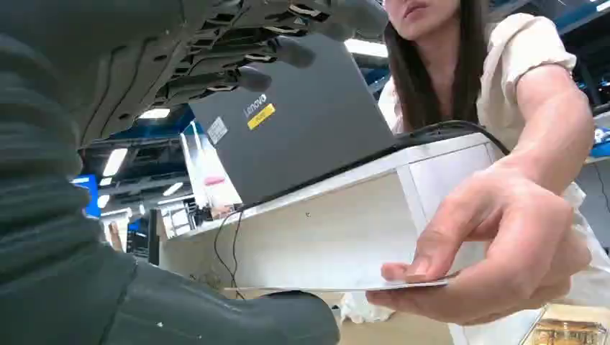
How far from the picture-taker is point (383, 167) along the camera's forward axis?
1.098 feet

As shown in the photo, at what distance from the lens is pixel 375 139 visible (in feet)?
1.110
